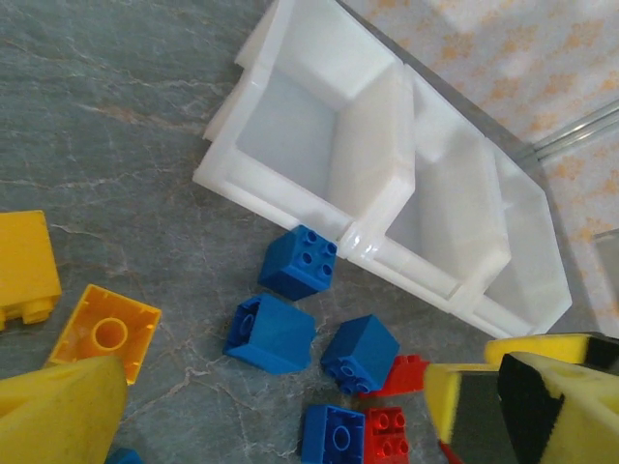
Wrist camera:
[INFO] camera range to the blue lego seen at (300, 260) (cm): 22.7
[INFO] forward gap from the gripper tips along the gripper's pointing direction to the blue brick seen at (272, 333) (cm): 9.4
[INFO] lateral move to align with the blue brick seen at (272, 333) (cm): left 2.0
